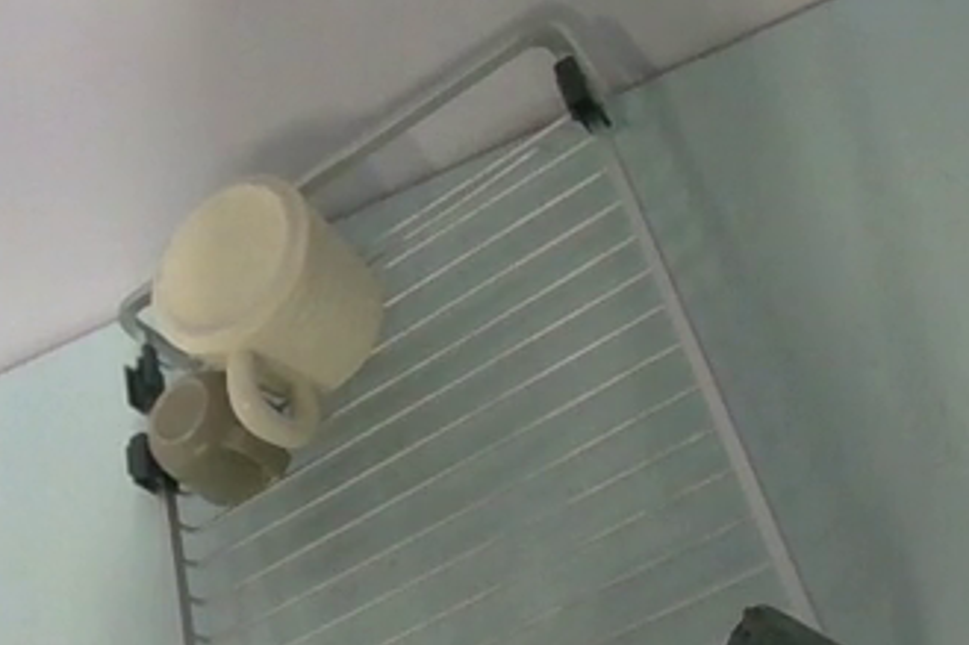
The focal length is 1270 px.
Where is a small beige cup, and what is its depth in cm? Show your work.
Pixel: (204, 449)
Endpoints: (165, 389), (253, 493)
Apparent size = √((253 − 165)² + (493 − 389)²) = 136 px
True size ≈ 7.3 cm
Depth = focal length × true size / apparent size = 1270 × 7.3 / 136 = 68.2 cm
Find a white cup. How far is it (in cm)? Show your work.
Pixel: (266, 293)
Endpoints: (186, 218), (342, 383)
Apparent size = √((342 − 186)² + (383 − 218)²) = 227 px
True size ≈ 12.0 cm
Depth = focal length × true size / apparent size = 1270 × 12.0 / 227 = 67.1 cm
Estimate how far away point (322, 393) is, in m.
0.690
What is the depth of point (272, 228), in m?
0.641
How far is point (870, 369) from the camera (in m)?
0.572
